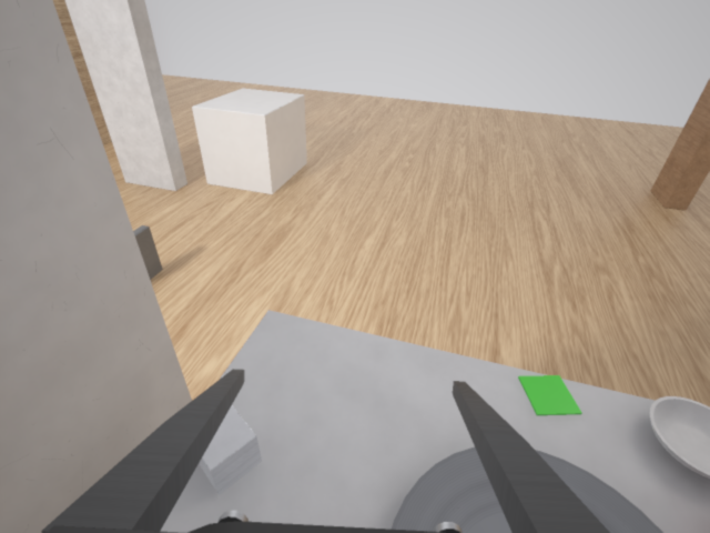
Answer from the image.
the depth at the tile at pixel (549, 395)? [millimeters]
402 millimeters
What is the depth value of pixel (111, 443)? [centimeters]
53.9 centimeters
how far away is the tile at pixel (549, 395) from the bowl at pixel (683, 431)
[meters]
0.122 meters
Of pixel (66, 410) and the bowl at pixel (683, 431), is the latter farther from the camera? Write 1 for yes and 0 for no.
0
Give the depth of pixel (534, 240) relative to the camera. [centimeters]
187.2 centimeters
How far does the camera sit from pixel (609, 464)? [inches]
13.6 inches
